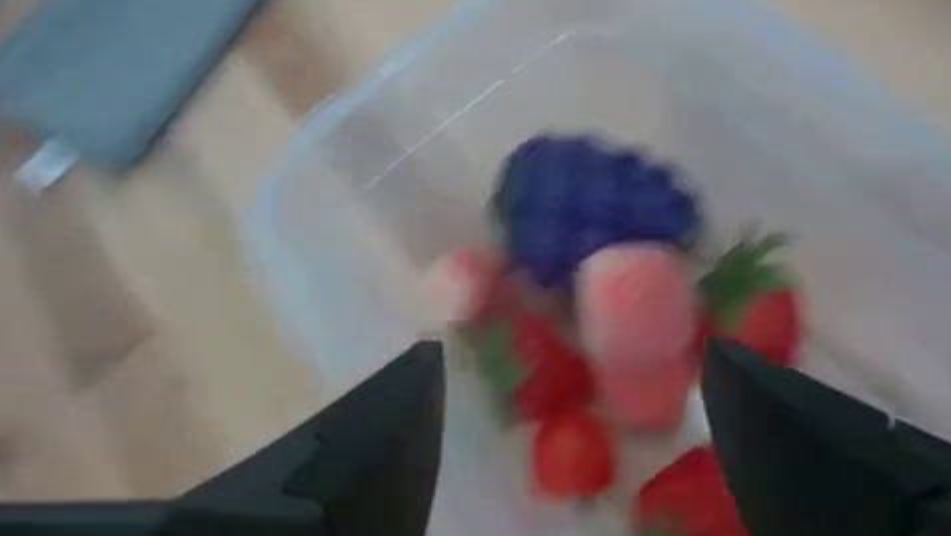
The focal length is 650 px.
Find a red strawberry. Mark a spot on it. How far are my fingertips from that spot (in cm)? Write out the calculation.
Where the fingertips would meet: pixel (577, 362), depth ≈ 10.9 cm
Red strawberry: pixel (576, 457), depth ≈ 17.7 cm
Ahead = object depth - fingertip depth = 17.7 - 10.9 = 6.8 cm
Right of the fingertips ≈ 0.6 cm
Down from the fingertips ≈ 3.7 cm
Straight-line distance = sqrt(ahead^2 + right^2 + down^2) = sqrt(6.8^2 + 0.6^2 + 3.7^2) = 7.8 cm
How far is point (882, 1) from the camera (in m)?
0.237
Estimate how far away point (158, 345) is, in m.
0.251
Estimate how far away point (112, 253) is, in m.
0.275
